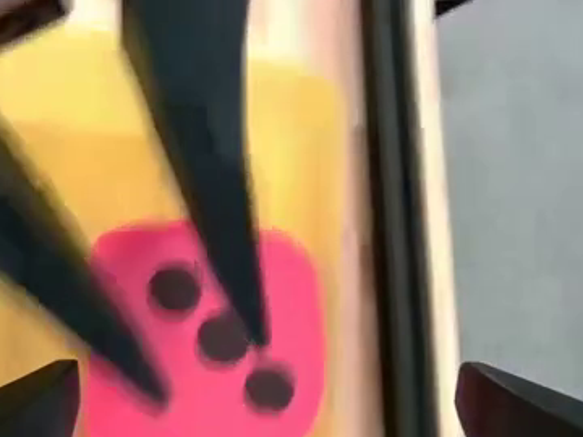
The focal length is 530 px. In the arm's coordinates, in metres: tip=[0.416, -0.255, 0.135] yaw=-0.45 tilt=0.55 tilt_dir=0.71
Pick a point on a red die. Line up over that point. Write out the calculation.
Red die: pixel (200, 348)
Spot straight below the gripper: (213, 375)
Error right in the image ≈ -0.005 m
Error up in the image ≈ 0.008 m
Image right, in the arm's axes = (cos(yaw), sin(yaw)) = (cos(-0.45), sin(-0.45)) = (0.900, -0.435)
Image up, in the arm's axes = (-sin(yaw), cos(yaw)) = (0.435, 0.900)
Move = error right * image right + error up * image up = -0.005 * (0.900, -0.435) + 0.008 * (0.435, 0.900) = (-0.001, 0.009) m
New position = tip + move = (0.416, -0.255) + (-0.001, 0.009) = (0.415, -0.246) m
Length of the move = sqrt((-0.001)^2 + 0.009^2) = 0.009 m
Already lined up (within 0.02 m)? 0.009 < 0.02, so yes
